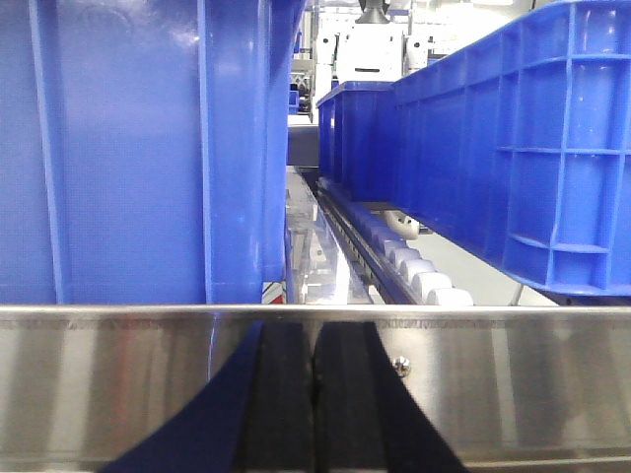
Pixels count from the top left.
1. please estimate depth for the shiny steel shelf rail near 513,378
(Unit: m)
0.233 m.
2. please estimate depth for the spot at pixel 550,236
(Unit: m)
0.266 m.
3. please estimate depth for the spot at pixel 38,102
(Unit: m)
0.203 m.
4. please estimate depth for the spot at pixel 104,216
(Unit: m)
0.218 m.
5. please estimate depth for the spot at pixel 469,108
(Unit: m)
0.377 m.
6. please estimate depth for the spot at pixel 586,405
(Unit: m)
0.238 m.
